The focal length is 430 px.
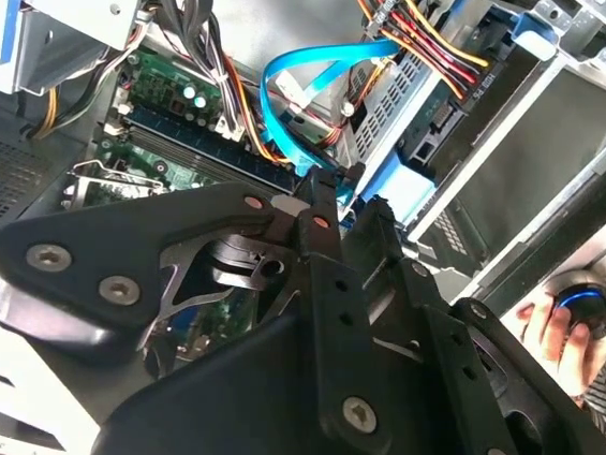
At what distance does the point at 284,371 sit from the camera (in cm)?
7.3

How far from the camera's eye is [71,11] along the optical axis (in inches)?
5.92

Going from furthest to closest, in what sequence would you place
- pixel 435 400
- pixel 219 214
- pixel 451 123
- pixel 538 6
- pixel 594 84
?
1. pixel 594 84
2. pixel 451 123
3. pixel 538 6
4. pixel 219 214
5. pixel 435 400

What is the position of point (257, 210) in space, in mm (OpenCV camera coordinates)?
(-11, -4, 108)

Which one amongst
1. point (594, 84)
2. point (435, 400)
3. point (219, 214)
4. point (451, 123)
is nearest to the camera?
point (435, 400)

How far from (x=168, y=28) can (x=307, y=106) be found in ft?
0.367

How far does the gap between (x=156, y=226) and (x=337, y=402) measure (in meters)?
0.050

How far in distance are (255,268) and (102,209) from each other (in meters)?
0.039

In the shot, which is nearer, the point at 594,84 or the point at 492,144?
the point at 492,144

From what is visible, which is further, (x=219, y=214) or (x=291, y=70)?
(x=291, y=70)

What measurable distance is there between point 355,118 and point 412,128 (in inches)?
2.58

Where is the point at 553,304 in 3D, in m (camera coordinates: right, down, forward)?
(0.265, 0.081, 0.437)

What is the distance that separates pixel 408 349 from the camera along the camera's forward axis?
94 millimetres

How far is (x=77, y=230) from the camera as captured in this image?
7.8 cm

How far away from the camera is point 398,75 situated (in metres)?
0.223

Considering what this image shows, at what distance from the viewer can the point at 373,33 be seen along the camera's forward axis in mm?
170

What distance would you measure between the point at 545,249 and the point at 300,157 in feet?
0.429

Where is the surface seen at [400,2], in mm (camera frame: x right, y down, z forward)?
(38, -87, 163)

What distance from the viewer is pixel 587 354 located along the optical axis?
44.0 centimetres

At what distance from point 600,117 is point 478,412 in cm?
20.2

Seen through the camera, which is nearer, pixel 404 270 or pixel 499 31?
pixel 404 270

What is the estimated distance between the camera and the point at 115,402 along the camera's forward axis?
64mm

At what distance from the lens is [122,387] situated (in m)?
0.067
